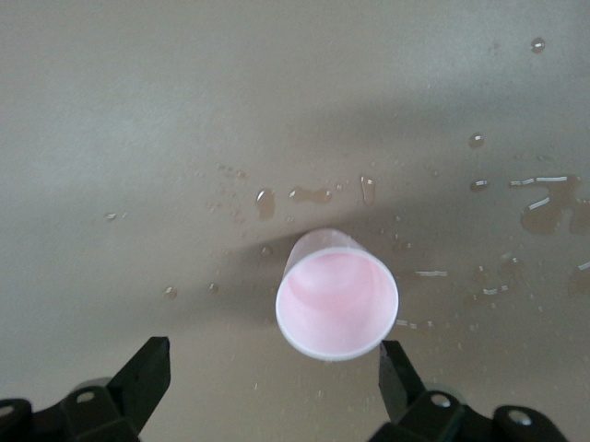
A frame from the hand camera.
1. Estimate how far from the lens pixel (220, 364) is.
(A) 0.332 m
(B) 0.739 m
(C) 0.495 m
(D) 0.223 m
A
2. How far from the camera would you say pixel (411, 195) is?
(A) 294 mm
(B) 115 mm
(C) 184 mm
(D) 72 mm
A
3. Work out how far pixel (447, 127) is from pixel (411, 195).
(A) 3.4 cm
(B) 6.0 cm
B
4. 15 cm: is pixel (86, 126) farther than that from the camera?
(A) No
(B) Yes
B
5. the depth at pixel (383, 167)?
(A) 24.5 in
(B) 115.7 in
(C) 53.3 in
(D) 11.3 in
D
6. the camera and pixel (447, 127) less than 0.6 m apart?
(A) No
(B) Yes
B
